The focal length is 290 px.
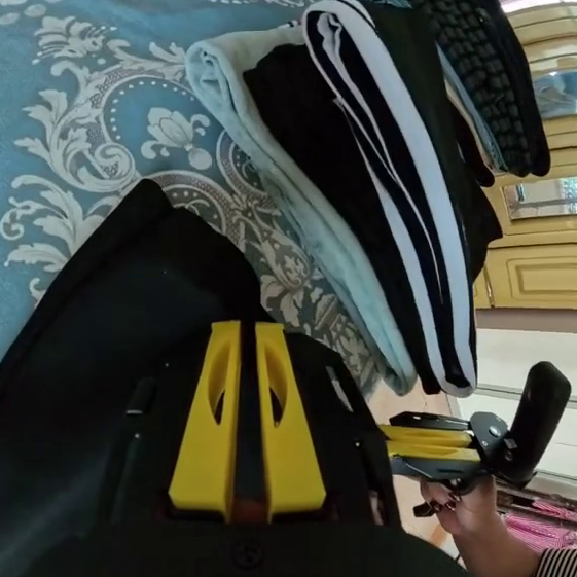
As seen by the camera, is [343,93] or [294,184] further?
[294,184]

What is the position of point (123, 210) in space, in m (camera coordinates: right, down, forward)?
(-0.130, -0.068, 0.207)

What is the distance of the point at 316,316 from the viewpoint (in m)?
0.342

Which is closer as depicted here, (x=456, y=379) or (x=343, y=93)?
(x=343, y=93)

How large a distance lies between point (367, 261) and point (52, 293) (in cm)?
29.0

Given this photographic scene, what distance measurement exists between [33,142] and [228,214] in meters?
0.197

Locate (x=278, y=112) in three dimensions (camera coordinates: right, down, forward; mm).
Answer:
(-5, -161, 242)

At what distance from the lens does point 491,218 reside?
1.712 ft

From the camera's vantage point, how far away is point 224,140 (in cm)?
28.6

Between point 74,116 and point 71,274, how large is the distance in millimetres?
148

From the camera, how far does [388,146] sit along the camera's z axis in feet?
0.690

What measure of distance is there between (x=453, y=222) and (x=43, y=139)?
0.349 meters

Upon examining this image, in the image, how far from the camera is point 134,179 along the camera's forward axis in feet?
0.735

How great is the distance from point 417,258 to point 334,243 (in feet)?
0.277

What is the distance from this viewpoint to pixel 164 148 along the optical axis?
244mm

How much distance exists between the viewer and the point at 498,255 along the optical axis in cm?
159.3

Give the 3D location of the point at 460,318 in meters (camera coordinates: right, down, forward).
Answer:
(0.184, 0.025, 0.280)

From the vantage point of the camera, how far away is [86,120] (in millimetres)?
197

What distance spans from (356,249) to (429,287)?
0.084 m

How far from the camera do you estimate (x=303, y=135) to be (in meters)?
0.247

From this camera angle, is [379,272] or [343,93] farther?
[379,272]
